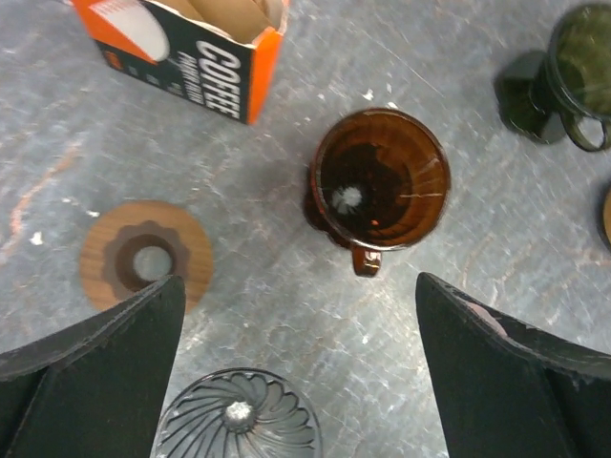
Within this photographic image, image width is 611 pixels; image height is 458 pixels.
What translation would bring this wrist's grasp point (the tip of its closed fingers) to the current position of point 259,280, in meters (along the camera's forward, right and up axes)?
(0.210, -0.038, -0.025)

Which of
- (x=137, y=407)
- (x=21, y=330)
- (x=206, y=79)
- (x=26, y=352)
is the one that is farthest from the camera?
(x=21, y=330)

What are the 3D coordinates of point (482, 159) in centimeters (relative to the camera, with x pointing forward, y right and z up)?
(40.8, 17.5, 6.9)

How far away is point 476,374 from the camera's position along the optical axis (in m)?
0.095

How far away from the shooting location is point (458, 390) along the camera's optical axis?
105 mm

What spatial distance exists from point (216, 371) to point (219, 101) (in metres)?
0.224

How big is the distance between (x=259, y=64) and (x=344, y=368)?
0.258 meters

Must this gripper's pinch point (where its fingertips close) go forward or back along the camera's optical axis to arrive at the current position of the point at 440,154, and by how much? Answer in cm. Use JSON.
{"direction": "forward", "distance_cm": 15.9}

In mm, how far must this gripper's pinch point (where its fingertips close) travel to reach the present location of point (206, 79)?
210

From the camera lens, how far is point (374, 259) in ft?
0.999

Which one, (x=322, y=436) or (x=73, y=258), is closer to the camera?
(x=73, y=258)

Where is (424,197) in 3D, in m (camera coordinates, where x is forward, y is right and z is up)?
(0.324, 0.093, 0.024)

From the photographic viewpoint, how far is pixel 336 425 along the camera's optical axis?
359mm

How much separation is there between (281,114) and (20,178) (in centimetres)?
22.4

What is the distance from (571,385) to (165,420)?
1.116 ft

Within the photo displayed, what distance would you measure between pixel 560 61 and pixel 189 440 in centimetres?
48.3

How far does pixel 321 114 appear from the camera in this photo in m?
0.383

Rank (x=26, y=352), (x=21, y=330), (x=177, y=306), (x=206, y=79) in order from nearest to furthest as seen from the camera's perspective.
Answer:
(x=26, y=352) → (x=177, y=306) → (x=206, y=79) → (x=21, y=330)

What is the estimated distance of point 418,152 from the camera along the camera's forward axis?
32.2cm

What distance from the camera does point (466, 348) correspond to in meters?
0.100

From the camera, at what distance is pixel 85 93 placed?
349 millimetres

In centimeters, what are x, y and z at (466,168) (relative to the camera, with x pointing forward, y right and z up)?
(40.4, 15.7, 5.9)

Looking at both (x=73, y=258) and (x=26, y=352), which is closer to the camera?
(x=26, y=352)

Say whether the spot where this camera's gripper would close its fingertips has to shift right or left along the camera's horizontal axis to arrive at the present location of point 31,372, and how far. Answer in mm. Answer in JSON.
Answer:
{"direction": "left", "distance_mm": 42}

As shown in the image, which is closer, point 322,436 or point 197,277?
point 197,277

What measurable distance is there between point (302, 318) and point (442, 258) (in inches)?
5.70

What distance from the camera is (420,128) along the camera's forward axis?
30.7cm
